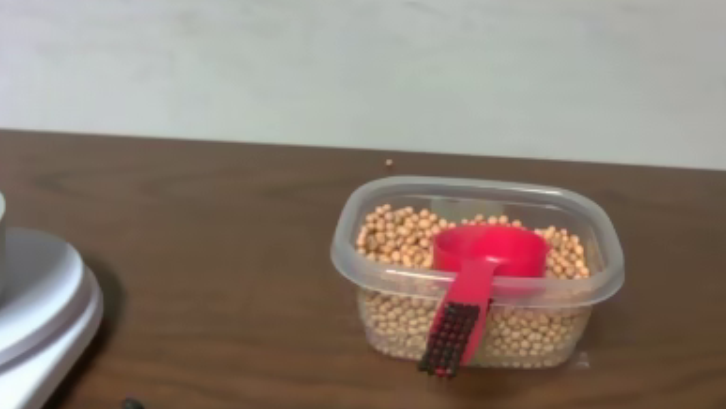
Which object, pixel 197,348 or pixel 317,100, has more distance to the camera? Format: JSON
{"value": "pixel 317,100"}

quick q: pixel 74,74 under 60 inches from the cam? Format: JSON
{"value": true}

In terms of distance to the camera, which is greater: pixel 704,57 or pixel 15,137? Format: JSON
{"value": "pixel 15,137"}

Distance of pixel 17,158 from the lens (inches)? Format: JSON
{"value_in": 23.7}

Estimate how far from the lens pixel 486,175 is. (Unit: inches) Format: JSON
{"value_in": 22.6}

